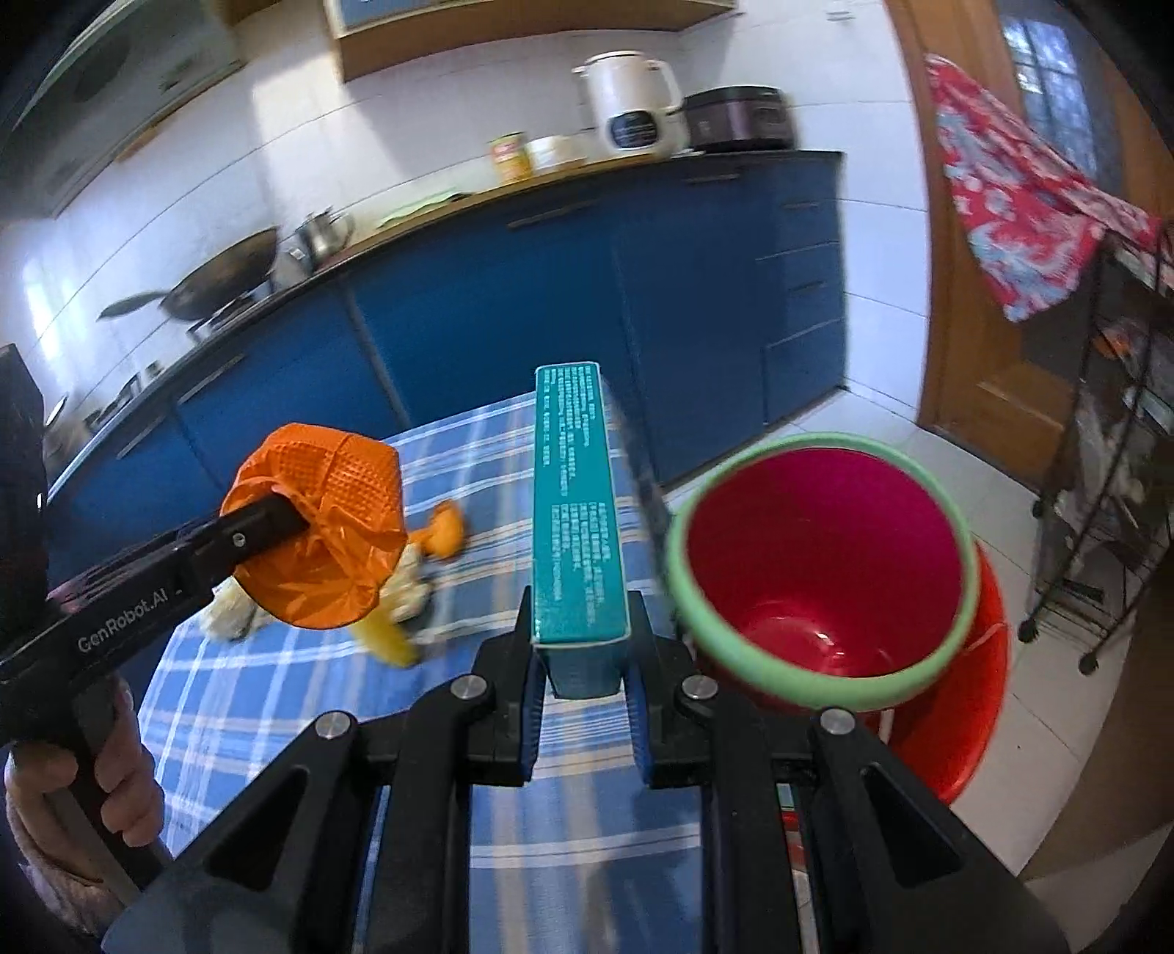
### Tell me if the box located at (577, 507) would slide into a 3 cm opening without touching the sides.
Yes

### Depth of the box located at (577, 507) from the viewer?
Approx. 4.0 in

